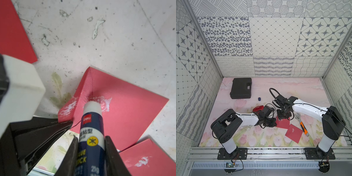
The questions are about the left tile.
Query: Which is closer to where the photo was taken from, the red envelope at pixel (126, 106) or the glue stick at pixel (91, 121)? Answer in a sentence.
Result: Comparing the red envelope at pixel (126, 106) with the glue stick at pixel (91, 121), the nearer to the camera is the glue stick.
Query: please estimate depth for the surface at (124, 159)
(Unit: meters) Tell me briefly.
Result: The depth of the surface at (124, 159) is 0.178 meters.
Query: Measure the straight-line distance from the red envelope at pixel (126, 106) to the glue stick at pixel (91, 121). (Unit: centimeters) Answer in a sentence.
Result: A string stretched from the red envelope at pixel (126, 106) to the glue stick at pixel (91, 121) would measure 6.6 centimeters.
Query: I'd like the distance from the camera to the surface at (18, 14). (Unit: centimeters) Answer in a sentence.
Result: Relative to the camera, the surface at (18, 14) sits at a depth of 12.0 centimeters.
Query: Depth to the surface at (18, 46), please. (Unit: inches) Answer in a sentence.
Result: The range from the camera to the surface at (18, 46) is 5.3 inches.
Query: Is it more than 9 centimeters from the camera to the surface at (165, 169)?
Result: Yes
